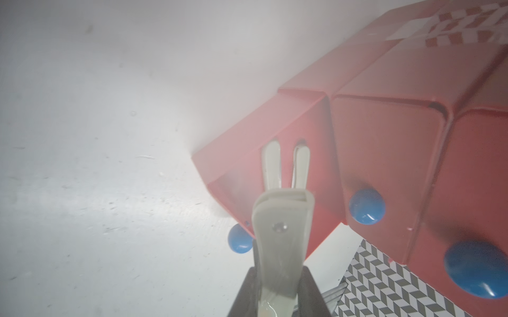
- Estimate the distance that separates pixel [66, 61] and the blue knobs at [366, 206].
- 23.3 cm
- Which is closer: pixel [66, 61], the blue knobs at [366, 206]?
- pixel [66, 61]
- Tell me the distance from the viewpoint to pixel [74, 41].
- 10.4 cm
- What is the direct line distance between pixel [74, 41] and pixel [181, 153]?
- 8.9 cm
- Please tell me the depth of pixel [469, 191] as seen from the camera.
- 10.0 cm
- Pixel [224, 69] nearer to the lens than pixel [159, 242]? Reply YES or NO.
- YES
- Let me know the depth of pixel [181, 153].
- 16.1 cm
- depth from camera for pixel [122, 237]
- 15.9 cm
